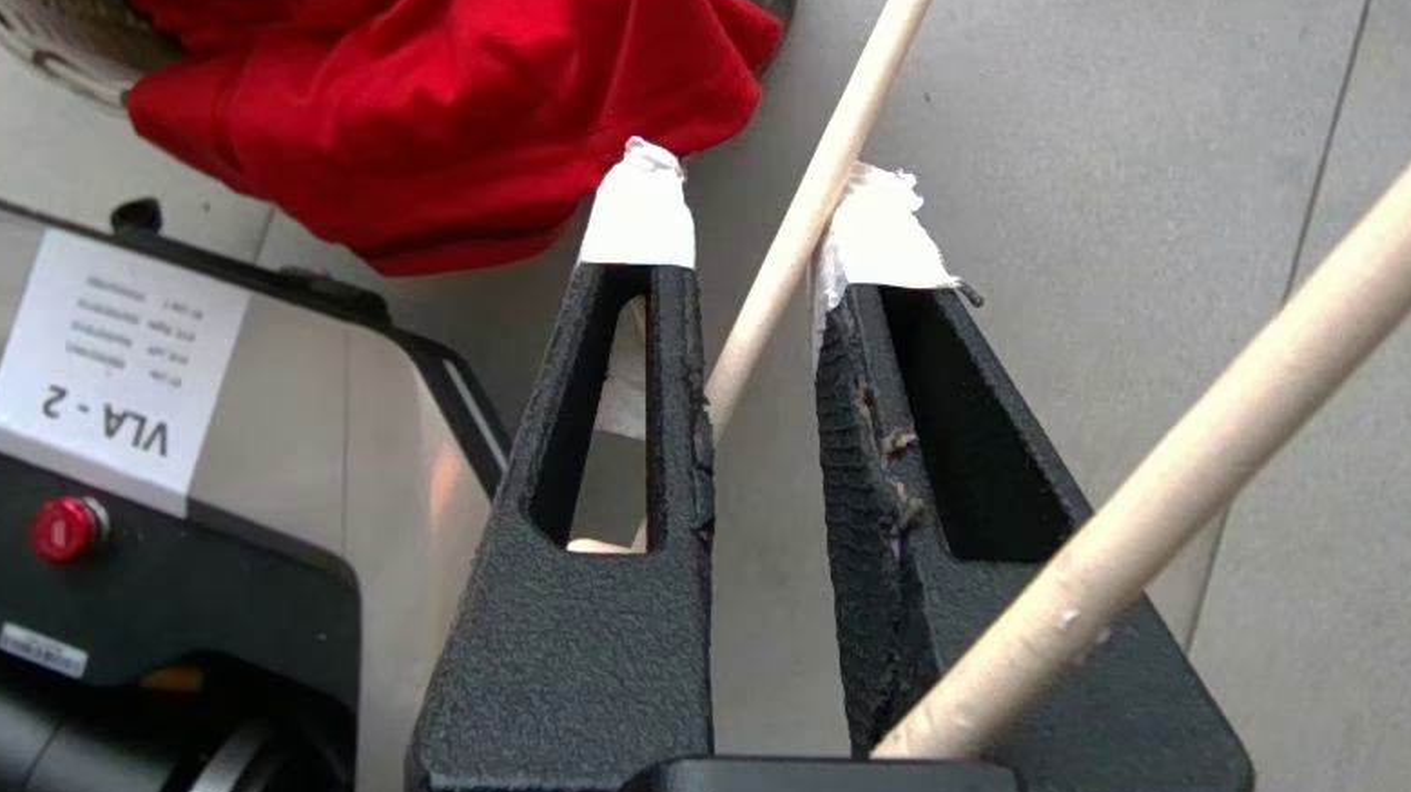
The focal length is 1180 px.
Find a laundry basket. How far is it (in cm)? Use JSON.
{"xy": [44, 4], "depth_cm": 45.2}
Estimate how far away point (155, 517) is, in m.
0.487
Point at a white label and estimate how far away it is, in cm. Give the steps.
Pixel: (116, 352)
Edge pixels: (78, 478), (150, 260)
Apparent size = sqrt((150 - 78)**2 + (478 - 260)**2) = 230 px
Physical size ~ 9.5 cm
Distance = focal length * physical size / apparent size = 1180 * 9.5 / 230 = 48.7 cm
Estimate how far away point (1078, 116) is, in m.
0.686
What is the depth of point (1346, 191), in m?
0.656
